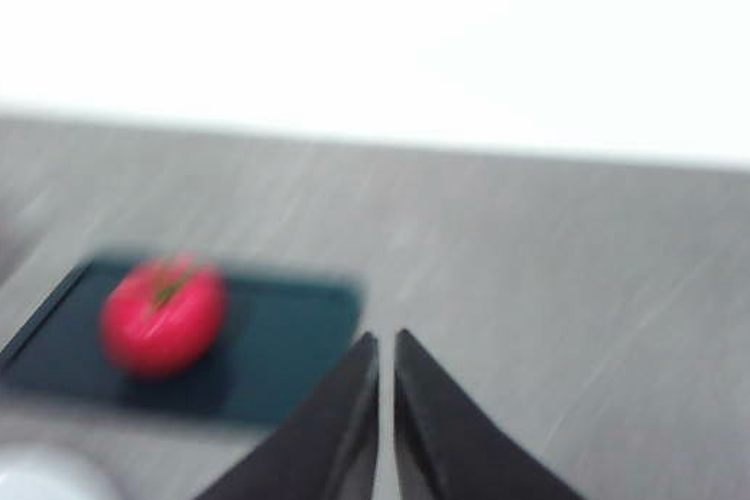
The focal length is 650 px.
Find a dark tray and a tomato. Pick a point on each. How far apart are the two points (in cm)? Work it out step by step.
Dark tray: at (289, 327), depth ≈ 54.4 cm
Tomato: at (164, 312), depth ≈ 46.9 cm
Gap across the image ≈ 8.3 cm
Depth gap = 54.4 - 46.9 = 7.5 cm
Distance = sqrt(gap across the image^2 + depth gap^2) = sqrt(8.3^2 + 7.5^2) = 11.2 cm
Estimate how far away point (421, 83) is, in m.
0.78
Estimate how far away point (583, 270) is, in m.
0.62
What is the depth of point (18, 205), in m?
0.69
